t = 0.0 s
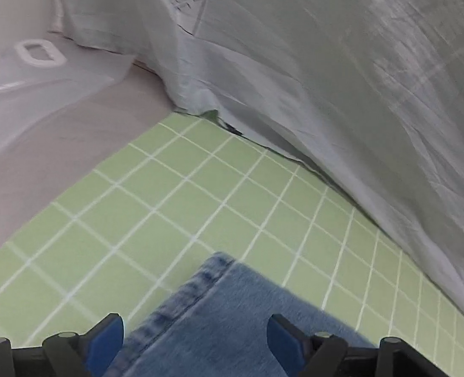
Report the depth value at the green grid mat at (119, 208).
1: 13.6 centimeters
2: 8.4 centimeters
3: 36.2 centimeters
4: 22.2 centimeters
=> 4: 22.2 centimeters
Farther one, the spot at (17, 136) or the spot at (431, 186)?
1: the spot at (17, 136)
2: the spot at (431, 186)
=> 2: the spot at (431, 186)
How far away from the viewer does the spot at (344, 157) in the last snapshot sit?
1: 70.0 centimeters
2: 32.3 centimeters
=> 2: 32.3 centimeters
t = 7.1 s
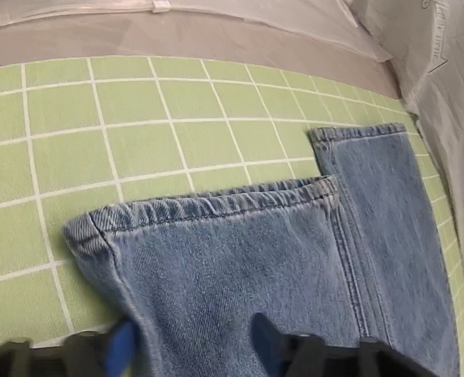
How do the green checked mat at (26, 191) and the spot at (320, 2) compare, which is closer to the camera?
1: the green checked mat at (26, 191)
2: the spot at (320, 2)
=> 1: the green checked mat at (26, 191)
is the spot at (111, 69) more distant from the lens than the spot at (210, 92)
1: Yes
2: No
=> 2: No
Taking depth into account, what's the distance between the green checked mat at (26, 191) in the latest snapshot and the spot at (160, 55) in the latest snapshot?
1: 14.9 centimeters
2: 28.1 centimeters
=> 1: 14.9 centimeters
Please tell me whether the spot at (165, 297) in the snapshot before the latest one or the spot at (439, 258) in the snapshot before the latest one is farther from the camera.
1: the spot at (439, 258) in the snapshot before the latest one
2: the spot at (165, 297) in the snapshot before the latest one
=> 1: the spot at (439, 258) in the snapshot before the latest one
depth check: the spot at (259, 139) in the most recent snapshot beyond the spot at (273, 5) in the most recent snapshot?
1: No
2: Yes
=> 1: No
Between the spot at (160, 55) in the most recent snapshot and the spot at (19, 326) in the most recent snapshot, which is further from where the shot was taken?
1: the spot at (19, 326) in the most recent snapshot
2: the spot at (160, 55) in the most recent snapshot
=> 2: the spot at (160, 55) in the most recent snapshot
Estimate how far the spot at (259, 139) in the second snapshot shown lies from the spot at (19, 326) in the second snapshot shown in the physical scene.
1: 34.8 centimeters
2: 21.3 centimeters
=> 2: 21.3 centimeters
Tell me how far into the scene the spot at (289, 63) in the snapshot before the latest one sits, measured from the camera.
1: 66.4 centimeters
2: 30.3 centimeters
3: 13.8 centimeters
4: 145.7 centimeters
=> 2: 30.3 centimeters
